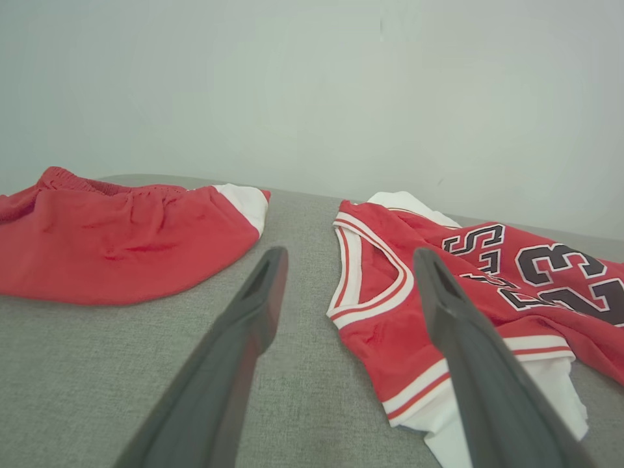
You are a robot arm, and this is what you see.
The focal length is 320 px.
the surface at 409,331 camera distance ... 22.5 cm
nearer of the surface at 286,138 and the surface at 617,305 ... the surface at 617,305
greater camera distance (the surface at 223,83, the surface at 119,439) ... the surface at 223,83
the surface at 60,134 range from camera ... 63.3 cm
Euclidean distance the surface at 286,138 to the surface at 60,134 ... 43.5 cm
